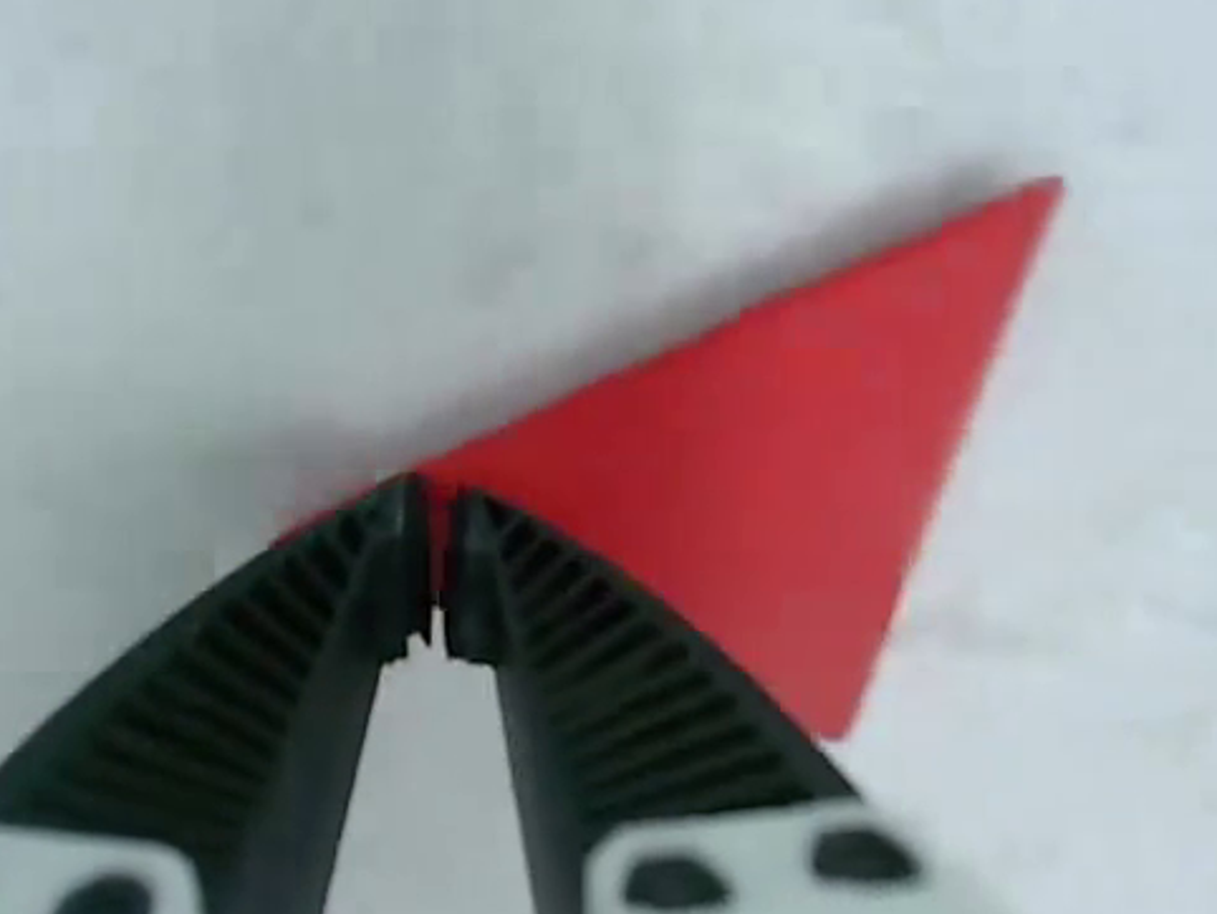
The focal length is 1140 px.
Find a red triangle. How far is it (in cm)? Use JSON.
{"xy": [756, 468], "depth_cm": 13.8}
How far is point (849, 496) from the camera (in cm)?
13.8
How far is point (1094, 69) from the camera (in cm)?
14.0
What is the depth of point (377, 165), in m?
0.143
